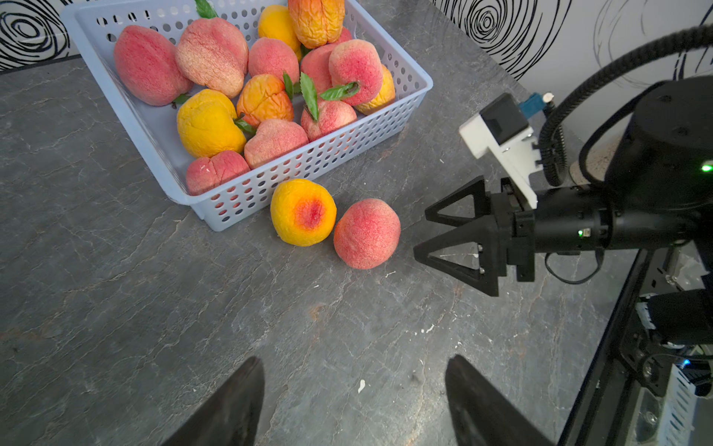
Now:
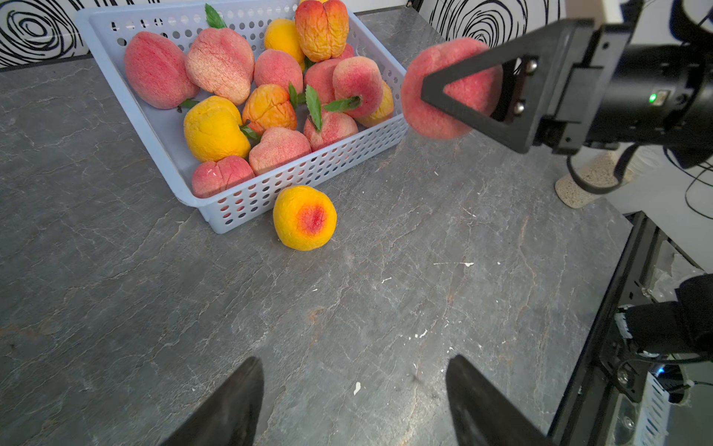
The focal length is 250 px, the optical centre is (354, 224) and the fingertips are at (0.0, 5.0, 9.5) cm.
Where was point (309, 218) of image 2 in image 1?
[306, 213]
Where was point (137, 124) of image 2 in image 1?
[127, 122]
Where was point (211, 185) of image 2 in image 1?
[204, 182]
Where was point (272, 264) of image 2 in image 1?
[271, 261]
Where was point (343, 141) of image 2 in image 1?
[341, 130]
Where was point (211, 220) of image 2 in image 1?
[206, 218]
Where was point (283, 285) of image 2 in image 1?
[283, 283]
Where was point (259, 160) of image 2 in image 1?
[254, 154]
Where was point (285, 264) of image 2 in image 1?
[284, 261]
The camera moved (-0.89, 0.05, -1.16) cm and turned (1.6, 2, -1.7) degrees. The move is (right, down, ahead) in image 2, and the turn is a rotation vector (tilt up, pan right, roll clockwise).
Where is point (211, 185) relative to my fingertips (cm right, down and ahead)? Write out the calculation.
Same point in image 1: (204, 182)
Lens distortion: small
Without the rotation = (204, 182) rotated by (-1.6, -2, 1.7) degrees = (194, 184)
Parallax in x = 194 − 211 = -17 px
Pixels from centre = 194 − 354 = -160 px
Depth = (focal length × move right − pixels from centre × move ahead) ÷ parallax = (250 × (-0.89) − (-160) × (-1.16)) ÷ (-17) = (-222.5 − 185.6) ÷ (-17) = -408.1 ÷ (-17) = 24.0 cm
Right of the camera ≈ -13.8 cm
Down from the camera ≈ -3.5 cm
From the fingertips = (right, down, depth) − fingertips = (-13.8, -3.5, 24.0) − (0.0, 5.0, 9.5) = (-13.8, -8.5, 14.5) cm
Is that point where the fingertips would close? no
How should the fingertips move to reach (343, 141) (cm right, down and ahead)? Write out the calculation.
Same point in image 1: (341, 130)
Lens distortion: small
Without the rotation = (341, 130) rotated by (-1.6, -2, 1.7) degrees = (335, 137)
Parallax in x = 335 − 343 = -8 px, too small to triangulate
Depth by eye ≈ 28.6 cm
Right of the camera ≈ -1.2 cm
Down from the camera ≈ -9.0 cm
From the fingertips = (right, down, depth) − fingertips = (-1.2, -9.0, 28.6) − (0.0, 5.0, 9.5) = (-1.2, -14.0, 19.1) cm
Is that point where the fingertips would close? no
